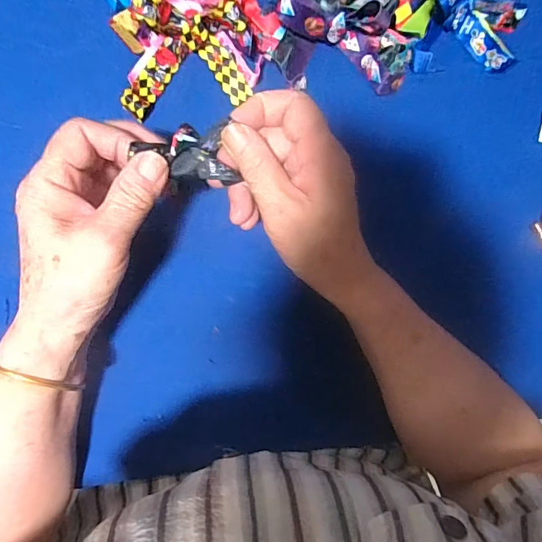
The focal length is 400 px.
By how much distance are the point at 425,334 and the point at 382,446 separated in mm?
142

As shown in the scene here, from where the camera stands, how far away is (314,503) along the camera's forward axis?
0.659 feet

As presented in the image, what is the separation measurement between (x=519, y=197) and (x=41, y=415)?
0.434m

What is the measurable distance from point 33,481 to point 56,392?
0.063 m

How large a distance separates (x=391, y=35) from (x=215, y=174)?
21.7 centimetres

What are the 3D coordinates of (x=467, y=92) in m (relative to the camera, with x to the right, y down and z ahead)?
(0.181, -0.161, 0.380)

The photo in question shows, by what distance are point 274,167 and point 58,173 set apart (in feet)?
0.408

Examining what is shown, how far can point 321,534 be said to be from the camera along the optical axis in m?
0.189

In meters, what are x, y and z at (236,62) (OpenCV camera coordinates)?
(-0.027, -0.168, 0.353)

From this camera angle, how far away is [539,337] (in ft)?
1.230

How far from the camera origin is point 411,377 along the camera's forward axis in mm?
292

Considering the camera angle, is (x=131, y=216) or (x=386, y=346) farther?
(x=386, y=346)

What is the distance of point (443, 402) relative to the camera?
0.953 feet

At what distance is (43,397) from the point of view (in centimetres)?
26.1

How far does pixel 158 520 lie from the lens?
0.193 meters

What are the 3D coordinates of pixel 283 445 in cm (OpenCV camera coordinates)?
(1.0, 15.0, 33.2)

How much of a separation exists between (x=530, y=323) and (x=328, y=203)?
262 mm

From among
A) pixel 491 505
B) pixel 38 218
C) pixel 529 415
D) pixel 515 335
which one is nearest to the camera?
pixel 38 218

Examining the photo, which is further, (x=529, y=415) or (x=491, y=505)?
(x=529, y=415)

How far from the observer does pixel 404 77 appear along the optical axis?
37.6 cm

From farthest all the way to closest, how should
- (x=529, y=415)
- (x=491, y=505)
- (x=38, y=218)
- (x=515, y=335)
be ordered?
(x=515, y=335) > (x=529, y=415) > (x=491, y=505) > (x=38, y=218)

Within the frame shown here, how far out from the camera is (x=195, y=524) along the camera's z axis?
0.626ft

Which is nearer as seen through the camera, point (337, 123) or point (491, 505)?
point (491, 505)
